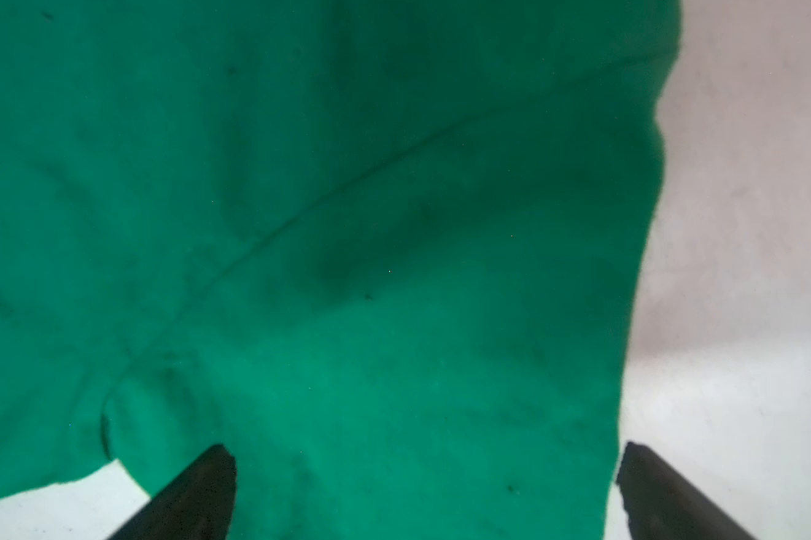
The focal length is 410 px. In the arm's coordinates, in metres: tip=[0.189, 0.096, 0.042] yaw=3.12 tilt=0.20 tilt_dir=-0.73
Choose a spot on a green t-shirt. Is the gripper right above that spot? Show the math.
Green t-shirt: at (260, 140)
Spot straight below the gripper: (435, 376)
Offset right in the picture ~ -0.045 m
Offset up in the picture ~ 0.064 m
Picture right, in the arm's axes = (cos(yaw), sin(yaw)) = (cos(3.12), sin(3.12)) = (-1.000, 0.022)
Picture up, in the arm's axes = (-sin(yaw), cos(yaw)) = (-0.022, -1.000)
Move = offset right * picture right + offset up * picture up = -0.045 * (-1.000, 0.022) + 0.064 * (-0.022, -1.000) = (0.044, -0.065) m
Goal = tip + move = (0.189, 0.096) + (0.044, -0.065) = (0.233, 0.031) m
Length of the move = sqrt(0.044**2 + (-0.065)**2) = 0.078 m
Lined up (within 0.02 m)? 0.078 >= 0.02, so no
